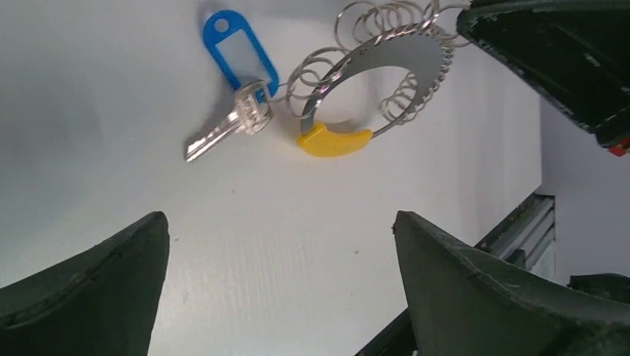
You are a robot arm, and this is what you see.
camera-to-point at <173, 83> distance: 18.5 centimetres
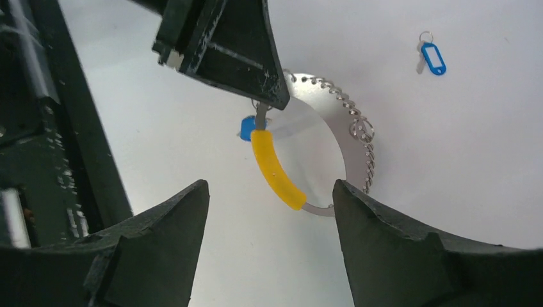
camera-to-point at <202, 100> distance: 30.7 centimetres
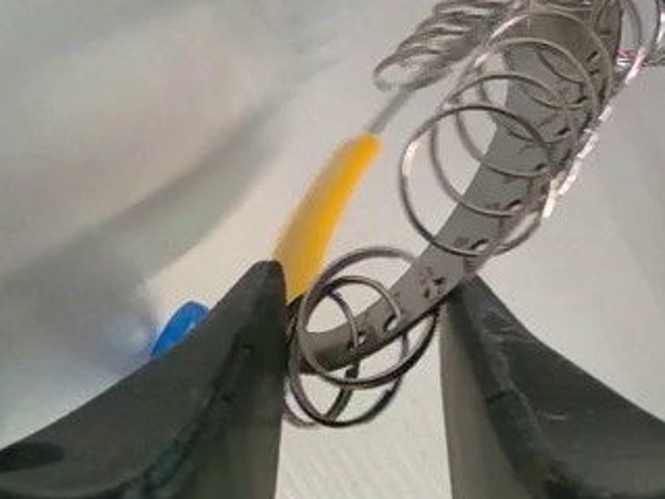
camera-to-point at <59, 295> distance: 19.1 centimetres
